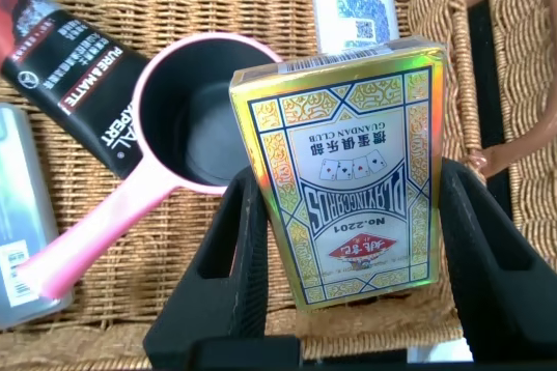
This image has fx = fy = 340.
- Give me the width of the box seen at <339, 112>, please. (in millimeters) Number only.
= 57
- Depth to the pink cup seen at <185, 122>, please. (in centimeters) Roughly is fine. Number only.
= 21
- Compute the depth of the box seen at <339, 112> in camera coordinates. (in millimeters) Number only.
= 94
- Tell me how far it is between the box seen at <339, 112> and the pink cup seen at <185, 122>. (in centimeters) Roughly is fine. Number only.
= 15
